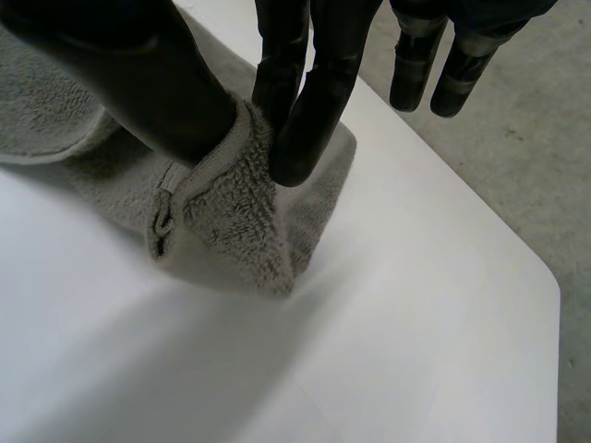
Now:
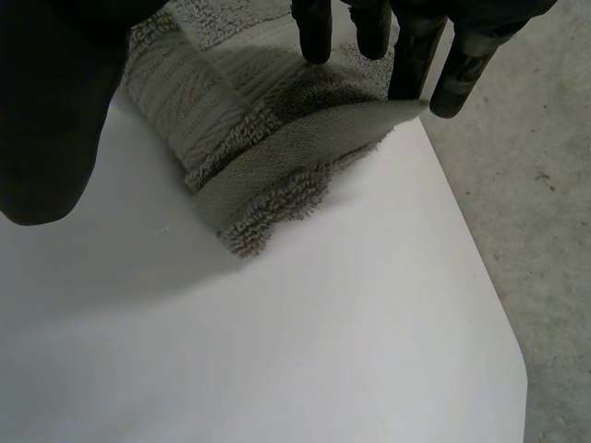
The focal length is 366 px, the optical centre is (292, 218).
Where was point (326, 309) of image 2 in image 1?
[373, 263]
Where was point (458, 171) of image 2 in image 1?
[448, 149]
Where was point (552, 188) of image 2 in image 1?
[520, 138]
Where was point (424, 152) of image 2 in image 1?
[416, 146]
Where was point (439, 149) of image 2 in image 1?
[427, 138]
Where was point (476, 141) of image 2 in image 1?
[452, 124]
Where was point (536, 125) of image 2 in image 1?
[490, 97]
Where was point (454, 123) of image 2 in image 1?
[431, 116]
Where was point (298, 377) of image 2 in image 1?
[368, 296]
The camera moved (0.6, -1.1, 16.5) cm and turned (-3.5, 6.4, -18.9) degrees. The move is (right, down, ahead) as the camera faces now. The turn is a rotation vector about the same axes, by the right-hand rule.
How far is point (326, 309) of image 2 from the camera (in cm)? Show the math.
Match in image 1: (373, 263)
Lens distortion: small
Without the rotation = (373, 263) rotated by (3.5, -6.4, 18.9) degrees = (316, 257)
Shift in y = 257 - 309 = -52 px
Pixels from centre = 257 - 218 = 39 px
Depth = (focal length × move down - pixels from centre × move ahead) / shift = (366 × (-1.1) - 39 × 16.5) / (-52) = (-402.6 - 643.5) / (-52) = -1046.1 / (-52) = 20.1 cm
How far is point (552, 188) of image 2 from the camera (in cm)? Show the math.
Match in image 1: (520, 138)
Lens distortion: small
Without the rotation = (520, 138) rotated by (3.5, -6.4, 18.9) degrees = (485, 188)
Shift in x = 485 - 552 = -67 px
Pixels from centre = 485 - 292 = 193 px
Depth = (focal length × move right - pixels from centre × move ahead) / shift = (366 × 0.6 - 193 × 16.5) / (-67) = (219.6 - 3184.5) / (-67) = -2964.9 / (-67) = 44.3 cm
